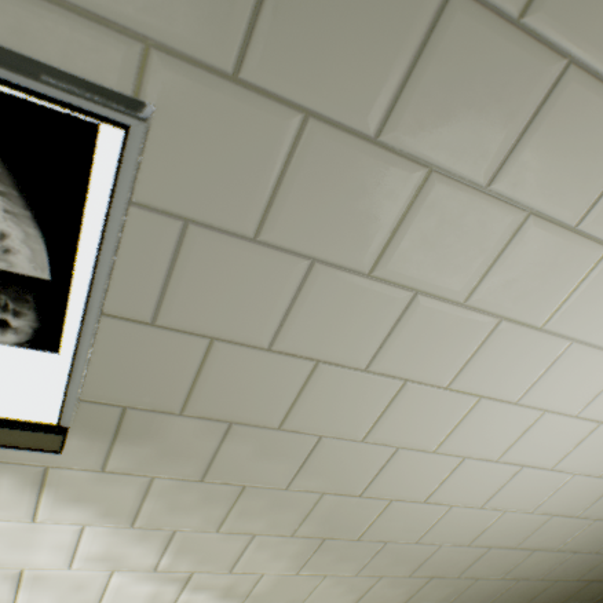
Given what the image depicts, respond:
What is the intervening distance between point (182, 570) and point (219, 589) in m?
0.21

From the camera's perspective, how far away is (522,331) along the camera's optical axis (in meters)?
1.07

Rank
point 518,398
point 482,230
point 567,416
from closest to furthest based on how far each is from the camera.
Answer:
point 482,230, point 518,398, point 567,416

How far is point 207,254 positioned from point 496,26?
2.01ft

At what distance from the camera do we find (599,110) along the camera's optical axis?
2.49 ft

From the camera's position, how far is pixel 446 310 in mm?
998

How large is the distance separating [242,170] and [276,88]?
0.46ft

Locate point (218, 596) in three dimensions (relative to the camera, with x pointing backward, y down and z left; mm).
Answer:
(-1679, 1070, 299)

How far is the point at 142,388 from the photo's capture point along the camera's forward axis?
101 cm

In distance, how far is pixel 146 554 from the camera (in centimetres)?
143

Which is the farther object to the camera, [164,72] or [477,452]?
[477,452]

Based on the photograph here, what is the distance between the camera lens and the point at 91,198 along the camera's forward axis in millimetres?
637

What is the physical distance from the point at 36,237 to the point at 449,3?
0.71 metres

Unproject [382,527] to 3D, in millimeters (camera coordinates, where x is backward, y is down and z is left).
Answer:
(-1563, 781, -282)

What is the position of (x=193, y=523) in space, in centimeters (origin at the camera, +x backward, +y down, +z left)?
(-137, 66, 32)

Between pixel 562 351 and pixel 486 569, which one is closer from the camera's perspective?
pixel 562 351

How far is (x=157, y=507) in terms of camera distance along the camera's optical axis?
50.7 inches

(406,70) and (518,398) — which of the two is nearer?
(406,70)

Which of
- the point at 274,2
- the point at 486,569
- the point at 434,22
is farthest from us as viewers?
the point at 486,569

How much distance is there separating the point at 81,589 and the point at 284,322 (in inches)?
48.4

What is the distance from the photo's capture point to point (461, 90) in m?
0.71

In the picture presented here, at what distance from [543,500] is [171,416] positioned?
1.40 meters

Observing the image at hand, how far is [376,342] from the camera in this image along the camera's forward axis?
103 cm
